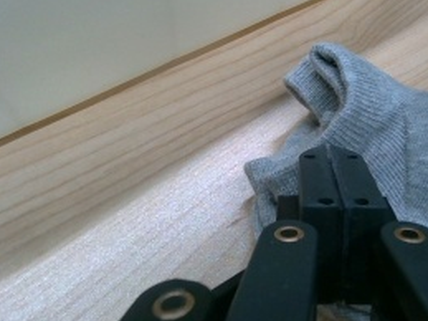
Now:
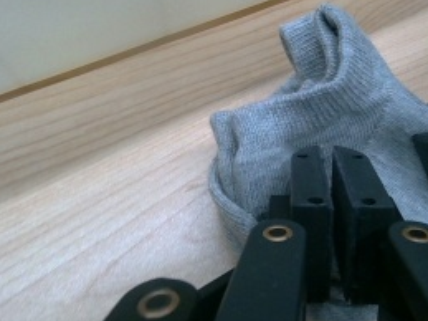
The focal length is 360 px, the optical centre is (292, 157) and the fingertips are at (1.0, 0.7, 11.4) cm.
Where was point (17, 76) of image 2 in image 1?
[19, 117]
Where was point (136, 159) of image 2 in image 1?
[168, 199]
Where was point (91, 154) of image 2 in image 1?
[117, 198]
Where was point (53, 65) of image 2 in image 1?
[59, 101]
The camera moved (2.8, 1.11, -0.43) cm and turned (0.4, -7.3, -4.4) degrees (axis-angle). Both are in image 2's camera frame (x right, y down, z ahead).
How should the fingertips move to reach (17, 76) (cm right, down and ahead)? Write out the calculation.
Same point in image 1: (19, 117)
Lens distortion: small
With the camera's turn undone = (19, 117) rotated by (-0.4, 7.3, 4.4) degrees = (89, 105)
Shift in x = 89 - 17 = 72 px
Pixels from centre = 89 - 292 = -203 px
Depth = (focal length * move right - pixels from centre * move ahead) / shift = (360 * 2.8 - (-203) * (-0.43)) / 72 = (1008 - 87.29) / 72 = 920.71 / 72 = 12.8 cm
Right of the camera = (x - centre x) * depth / focal length = (17 - 292) * 12.8 / 360 = -9.8 cm
Down from the camera = (y - centre y) * depth / focal length = (76 - 157) * 12.8 / 360 = -2.9 cm
Offset = (right, down, depth) - fingertips = (-9.8, -2.9, 12.8) - (1.0, 0.7, 11.4) = (-10.8, -3.6, 1.4) cm
Between the fingers? no
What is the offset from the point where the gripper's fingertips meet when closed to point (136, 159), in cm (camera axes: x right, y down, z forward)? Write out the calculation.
Same point in image 1: (168, 199)
Lens distortion: small
With the camera's turn undone = (168, 199) rotated by (-0.4, 7.3, 4.4) degrees = (214, 192)
Shift in x = 214 - 136 = 78 px
Pixels from centre = 214 - 292 = -78 px
Depth = (focal length * move right - pixels from centre * move ahead) / shift = (360 * 2.8 - (-78) * (-0.43)) / 78 = (1008 - 33.54) / 78 = 974.46 / 78 = 12.5 cm
Right of the camera = (x - centre x) * depth / focal length = (136 - 292) * 12.5 / 360 = -5.4 cm
Down from the camera = (y - centre y) * depth / focal length = (159 - 157) * 12.5 / 360 = 0.1 cm
Offset = (right, down, depth) - fingertips = (-5.4, 0.1, 12.5) - (1.0, 0.7, 11.4) = (-6.4, -0.6, 1.1) cm
Between the fingers? no
